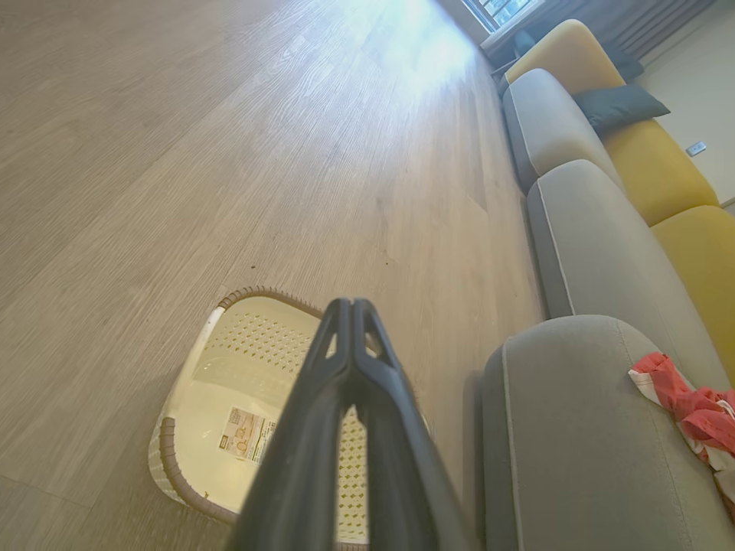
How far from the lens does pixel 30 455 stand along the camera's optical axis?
35.4 centimetres

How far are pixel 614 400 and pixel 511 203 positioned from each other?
1309 millimetres

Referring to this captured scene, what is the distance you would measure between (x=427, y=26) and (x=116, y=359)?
8.979 ft

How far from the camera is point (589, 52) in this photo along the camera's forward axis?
100.39 inches

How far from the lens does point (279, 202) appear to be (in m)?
0.743

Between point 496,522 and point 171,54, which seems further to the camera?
point 171,54

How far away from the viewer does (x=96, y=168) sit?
0.529 metres

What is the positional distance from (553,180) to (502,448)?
143.3 cm

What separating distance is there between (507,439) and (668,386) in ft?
0.874

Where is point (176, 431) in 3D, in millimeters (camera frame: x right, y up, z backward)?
(-226, -184, -436)

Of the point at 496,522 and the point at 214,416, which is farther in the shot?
the point at 496,522

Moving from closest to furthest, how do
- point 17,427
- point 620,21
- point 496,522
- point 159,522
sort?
point 17,427
point 159,522
point 496,522
point 620,21

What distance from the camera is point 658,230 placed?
187.4 centimetres

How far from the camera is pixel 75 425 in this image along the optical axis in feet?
1.270

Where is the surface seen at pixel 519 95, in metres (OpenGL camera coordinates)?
(1.025, 1.225, -2.494)

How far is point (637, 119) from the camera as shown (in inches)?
93.06

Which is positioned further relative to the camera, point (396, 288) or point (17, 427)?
point (396, 288)

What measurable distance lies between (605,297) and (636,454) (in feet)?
2.578

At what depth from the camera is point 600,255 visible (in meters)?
1.299

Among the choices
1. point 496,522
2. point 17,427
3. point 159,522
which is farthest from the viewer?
point 496,522

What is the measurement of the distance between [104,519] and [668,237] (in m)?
2.303

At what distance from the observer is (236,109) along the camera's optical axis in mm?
791

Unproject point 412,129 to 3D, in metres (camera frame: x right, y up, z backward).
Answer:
(0.163, 0.545, -1.377)
